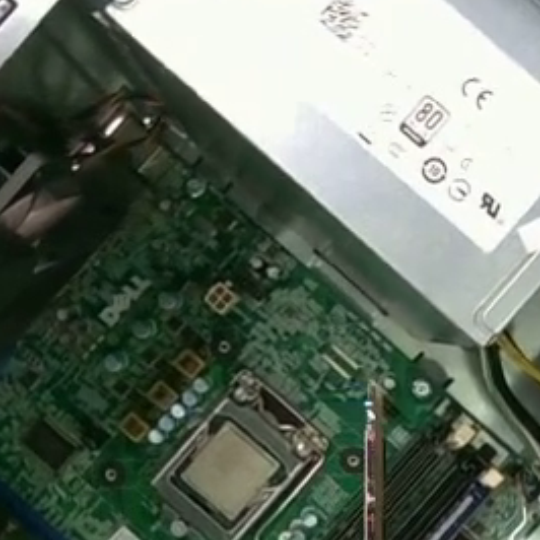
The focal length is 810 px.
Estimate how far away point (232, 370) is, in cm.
35.1
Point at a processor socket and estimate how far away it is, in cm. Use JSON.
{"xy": [252, 451], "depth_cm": 34.6}
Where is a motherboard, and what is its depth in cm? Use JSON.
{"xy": [130, 516], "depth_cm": 35.2}
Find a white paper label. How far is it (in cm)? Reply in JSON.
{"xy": [415, 84], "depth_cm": 21.0}
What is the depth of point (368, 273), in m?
0.286
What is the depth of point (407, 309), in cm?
28.4
